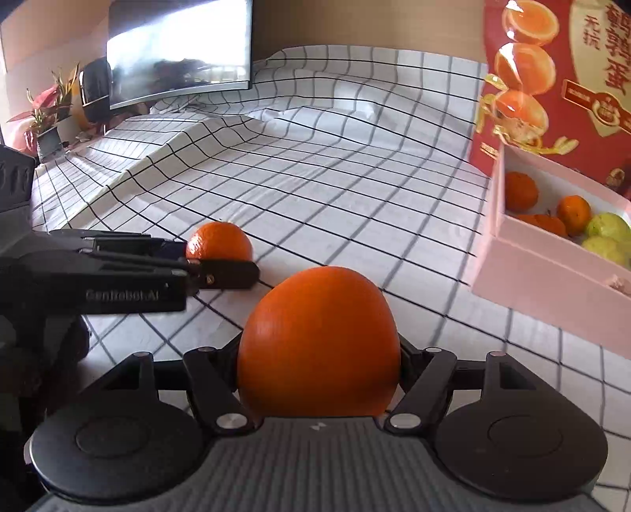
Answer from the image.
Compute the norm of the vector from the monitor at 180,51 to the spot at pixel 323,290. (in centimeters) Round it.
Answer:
67 cm
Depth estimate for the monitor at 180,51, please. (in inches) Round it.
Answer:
18 in
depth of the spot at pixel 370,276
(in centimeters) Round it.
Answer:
21 cm
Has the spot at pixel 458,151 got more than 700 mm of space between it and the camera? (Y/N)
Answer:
N
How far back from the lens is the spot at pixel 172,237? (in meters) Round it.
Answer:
0.26 m
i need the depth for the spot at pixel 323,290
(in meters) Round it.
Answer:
0.10 m
